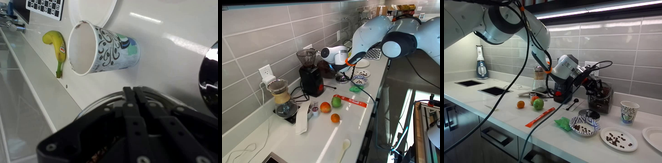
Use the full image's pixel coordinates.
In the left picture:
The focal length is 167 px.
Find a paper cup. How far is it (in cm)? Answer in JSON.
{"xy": [113, 48], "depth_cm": 25.3}
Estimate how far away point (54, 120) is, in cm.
41.2
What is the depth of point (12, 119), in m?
0.385
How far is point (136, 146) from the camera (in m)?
0.076
